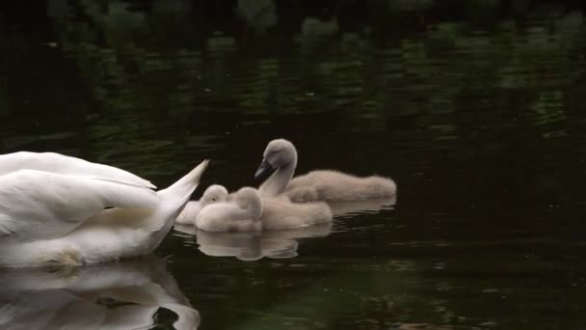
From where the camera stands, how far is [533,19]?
4019cm

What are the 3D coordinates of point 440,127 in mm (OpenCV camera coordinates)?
(1224, -307, 22406)

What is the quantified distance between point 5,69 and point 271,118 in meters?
12.1

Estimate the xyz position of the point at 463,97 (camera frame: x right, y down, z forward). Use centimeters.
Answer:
(162, -64, 2572)

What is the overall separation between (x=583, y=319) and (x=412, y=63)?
1972 centimetres

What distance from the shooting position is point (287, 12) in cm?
4681

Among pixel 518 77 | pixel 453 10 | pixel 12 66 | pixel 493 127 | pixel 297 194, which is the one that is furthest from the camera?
pixel 453 10

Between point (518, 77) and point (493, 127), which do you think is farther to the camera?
point (518, 77)

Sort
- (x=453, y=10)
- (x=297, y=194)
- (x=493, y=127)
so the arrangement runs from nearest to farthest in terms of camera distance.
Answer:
(x=297, y=194), (x=493, y=127), (x=453, y=10)

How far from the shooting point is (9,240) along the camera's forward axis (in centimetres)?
1555

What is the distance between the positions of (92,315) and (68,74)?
20.5m

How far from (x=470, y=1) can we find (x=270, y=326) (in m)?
33.1

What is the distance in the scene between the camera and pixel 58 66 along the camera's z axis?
36.1 metres

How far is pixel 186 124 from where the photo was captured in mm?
24547

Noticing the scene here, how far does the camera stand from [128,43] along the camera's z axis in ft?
129

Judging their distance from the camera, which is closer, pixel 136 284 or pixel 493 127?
pixel 136 284

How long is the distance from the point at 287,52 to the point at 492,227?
19907 mm

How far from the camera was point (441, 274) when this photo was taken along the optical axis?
555 inches

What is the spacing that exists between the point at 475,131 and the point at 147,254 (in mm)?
6222

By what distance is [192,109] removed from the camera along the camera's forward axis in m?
26.6

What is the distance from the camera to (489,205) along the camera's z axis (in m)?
17.1

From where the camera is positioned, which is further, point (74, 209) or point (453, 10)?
point (453, 10)

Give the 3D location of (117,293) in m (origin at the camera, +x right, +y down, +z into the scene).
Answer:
(-0.94, 0.69, 14.50)
